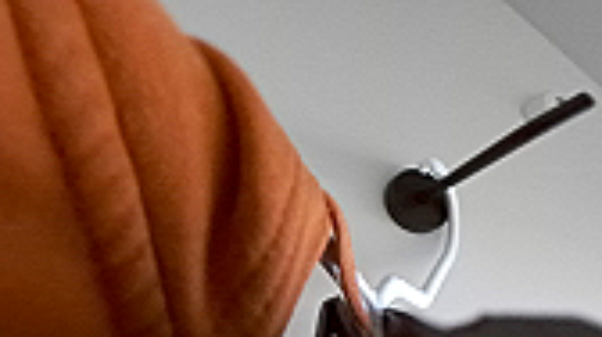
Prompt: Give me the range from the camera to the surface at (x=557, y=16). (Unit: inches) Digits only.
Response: 11.0

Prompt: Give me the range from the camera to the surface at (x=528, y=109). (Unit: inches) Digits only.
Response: 9.4

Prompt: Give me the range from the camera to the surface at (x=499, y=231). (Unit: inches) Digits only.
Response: 7.9

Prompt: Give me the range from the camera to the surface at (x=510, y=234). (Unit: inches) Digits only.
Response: 7.9

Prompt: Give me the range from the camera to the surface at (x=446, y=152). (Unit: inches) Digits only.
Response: 8.3

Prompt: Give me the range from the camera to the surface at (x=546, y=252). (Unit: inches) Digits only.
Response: 8.1

